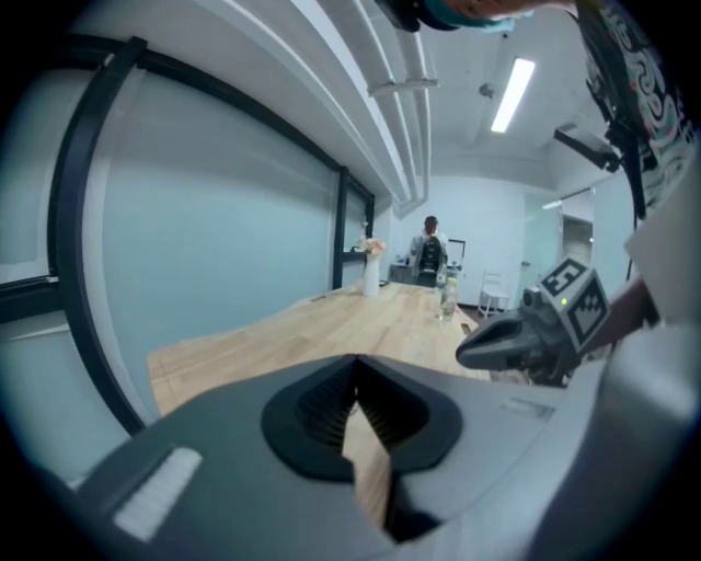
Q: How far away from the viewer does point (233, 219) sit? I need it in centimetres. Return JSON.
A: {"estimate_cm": 75}
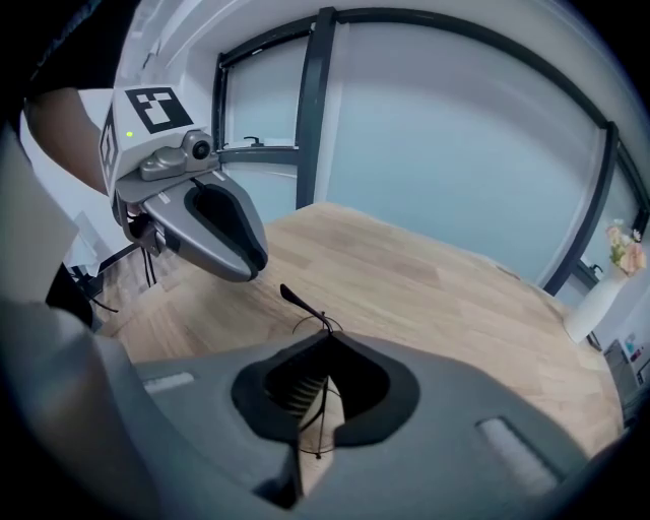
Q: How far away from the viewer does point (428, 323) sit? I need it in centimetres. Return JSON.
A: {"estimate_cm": 17}
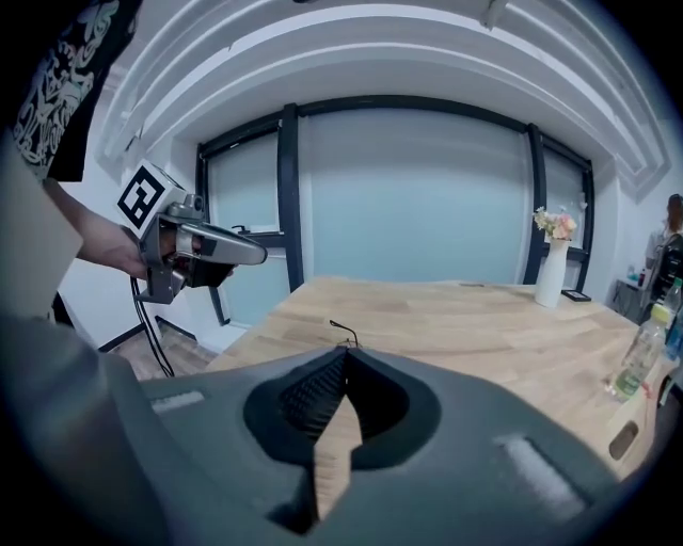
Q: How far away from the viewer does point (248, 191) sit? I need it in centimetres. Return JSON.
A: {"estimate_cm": 109}
